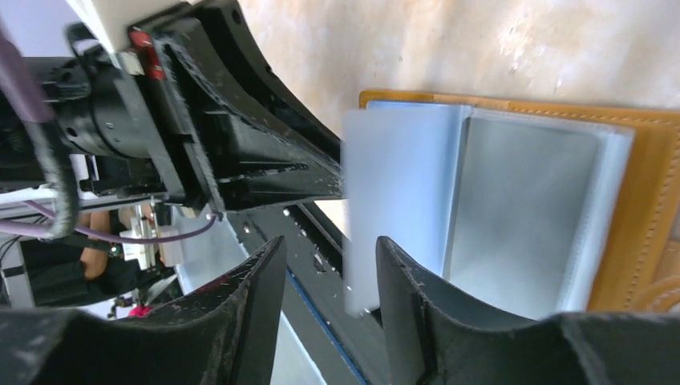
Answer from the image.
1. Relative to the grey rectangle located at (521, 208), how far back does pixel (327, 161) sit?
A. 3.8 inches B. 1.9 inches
B
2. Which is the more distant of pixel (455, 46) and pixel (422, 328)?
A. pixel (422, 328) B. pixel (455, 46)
B
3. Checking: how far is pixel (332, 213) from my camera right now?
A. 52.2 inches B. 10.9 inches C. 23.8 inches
B
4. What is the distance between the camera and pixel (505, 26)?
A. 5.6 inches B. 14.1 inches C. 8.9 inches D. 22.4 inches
A
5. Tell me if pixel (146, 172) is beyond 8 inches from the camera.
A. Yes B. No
A
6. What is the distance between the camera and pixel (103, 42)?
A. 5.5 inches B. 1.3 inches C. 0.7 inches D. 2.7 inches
A
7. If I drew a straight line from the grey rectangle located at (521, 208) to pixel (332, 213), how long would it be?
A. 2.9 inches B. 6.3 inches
B
